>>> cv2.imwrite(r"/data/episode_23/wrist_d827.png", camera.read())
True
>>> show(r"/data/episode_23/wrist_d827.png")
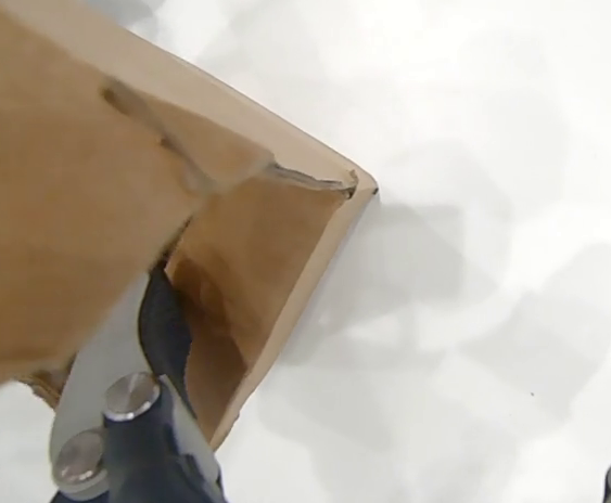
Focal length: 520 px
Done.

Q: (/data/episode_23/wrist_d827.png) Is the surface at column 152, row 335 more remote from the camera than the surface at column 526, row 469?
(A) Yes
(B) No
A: B
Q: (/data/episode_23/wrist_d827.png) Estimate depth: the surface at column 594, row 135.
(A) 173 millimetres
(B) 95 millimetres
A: A
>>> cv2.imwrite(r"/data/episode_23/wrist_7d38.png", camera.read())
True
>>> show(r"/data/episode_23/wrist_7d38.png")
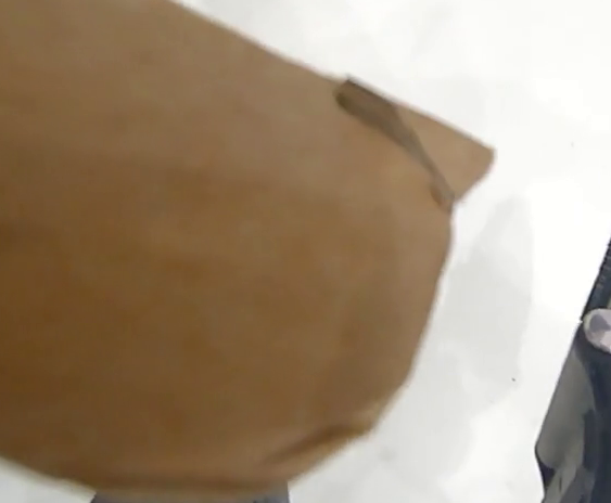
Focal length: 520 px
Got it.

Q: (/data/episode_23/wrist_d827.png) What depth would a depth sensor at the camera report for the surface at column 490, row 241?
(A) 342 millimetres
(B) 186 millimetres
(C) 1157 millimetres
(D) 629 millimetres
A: B
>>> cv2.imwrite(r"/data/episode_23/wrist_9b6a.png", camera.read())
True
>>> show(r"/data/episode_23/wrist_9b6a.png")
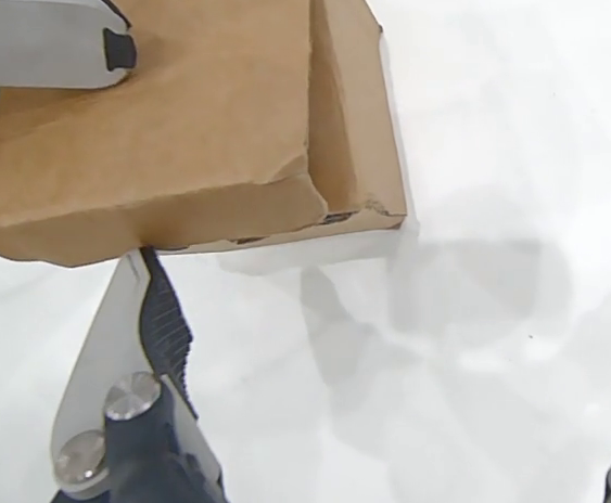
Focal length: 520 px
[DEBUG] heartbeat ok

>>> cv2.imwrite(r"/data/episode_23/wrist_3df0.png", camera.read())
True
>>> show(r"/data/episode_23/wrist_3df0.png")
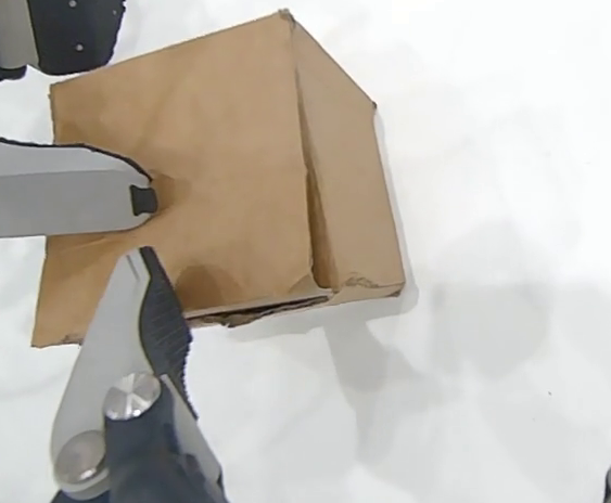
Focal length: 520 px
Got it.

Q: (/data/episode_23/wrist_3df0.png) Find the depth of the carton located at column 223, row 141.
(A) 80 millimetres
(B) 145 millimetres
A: B
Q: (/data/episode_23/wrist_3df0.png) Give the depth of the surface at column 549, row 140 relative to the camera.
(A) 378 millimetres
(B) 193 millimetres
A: B
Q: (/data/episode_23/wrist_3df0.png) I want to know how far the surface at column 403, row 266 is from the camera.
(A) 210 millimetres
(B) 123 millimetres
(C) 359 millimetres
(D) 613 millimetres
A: A
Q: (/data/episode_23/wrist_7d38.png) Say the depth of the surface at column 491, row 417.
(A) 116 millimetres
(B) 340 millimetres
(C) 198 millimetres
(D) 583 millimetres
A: C
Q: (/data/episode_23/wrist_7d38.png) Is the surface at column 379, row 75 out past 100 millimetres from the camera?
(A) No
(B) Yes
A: B
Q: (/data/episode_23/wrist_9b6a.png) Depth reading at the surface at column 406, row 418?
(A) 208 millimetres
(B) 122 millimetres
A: A
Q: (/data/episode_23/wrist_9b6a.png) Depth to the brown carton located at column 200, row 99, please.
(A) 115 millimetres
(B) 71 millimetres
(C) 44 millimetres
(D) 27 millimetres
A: A
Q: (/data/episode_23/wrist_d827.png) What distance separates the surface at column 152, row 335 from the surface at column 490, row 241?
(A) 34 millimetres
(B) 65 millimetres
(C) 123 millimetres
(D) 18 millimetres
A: C
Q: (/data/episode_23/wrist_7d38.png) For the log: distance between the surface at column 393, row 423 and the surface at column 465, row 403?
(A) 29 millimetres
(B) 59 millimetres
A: A
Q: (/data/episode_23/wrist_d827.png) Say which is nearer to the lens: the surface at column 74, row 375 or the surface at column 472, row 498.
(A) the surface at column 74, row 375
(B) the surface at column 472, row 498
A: A
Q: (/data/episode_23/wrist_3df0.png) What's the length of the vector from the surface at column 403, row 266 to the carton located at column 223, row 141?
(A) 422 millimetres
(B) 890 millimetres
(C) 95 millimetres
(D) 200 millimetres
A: C
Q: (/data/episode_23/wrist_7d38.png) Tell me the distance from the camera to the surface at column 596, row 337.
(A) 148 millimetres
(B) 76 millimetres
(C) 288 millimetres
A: B
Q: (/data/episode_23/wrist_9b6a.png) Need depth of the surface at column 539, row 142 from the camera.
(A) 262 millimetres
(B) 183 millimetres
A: B
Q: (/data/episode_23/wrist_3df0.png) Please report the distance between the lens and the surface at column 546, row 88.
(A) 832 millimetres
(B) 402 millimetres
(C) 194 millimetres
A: C
